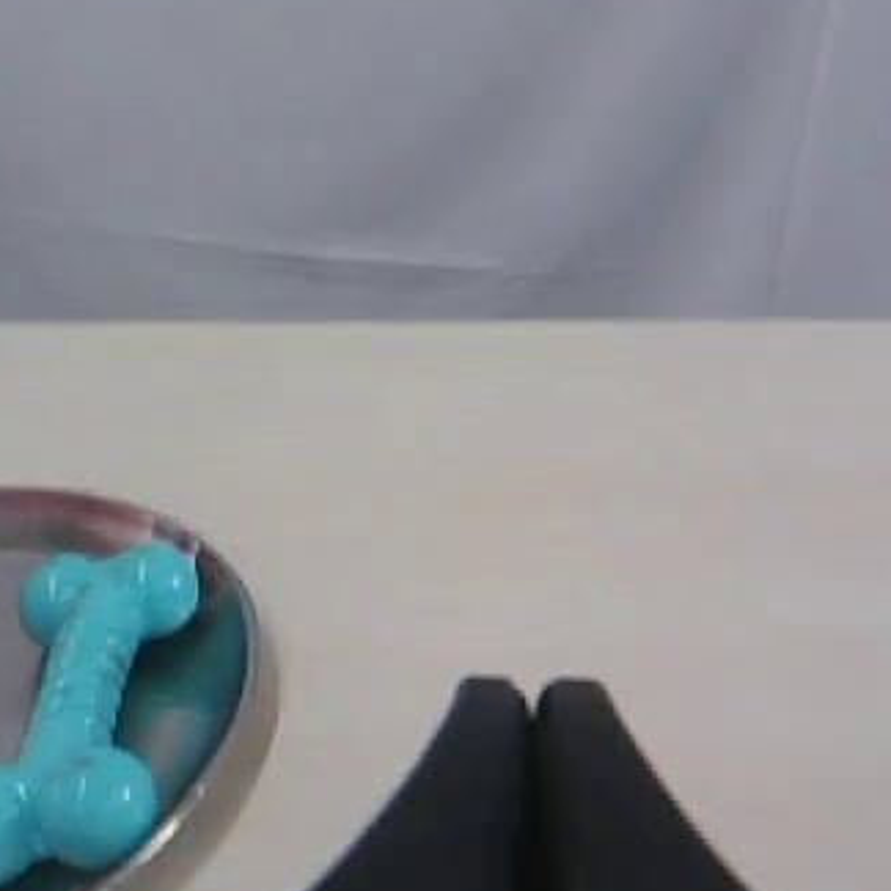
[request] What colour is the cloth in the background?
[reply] The cloth is grey.
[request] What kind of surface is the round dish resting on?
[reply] A pale, light-coloured tabletop
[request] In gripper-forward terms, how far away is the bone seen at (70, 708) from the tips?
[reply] 0.254 m
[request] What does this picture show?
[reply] A turquoise toy bone sits in a round metal dish on a pale tabletop, with dark gripper fingers at the bottom and a grey cloth behind.
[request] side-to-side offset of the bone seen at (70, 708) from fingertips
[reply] left 0.127 m
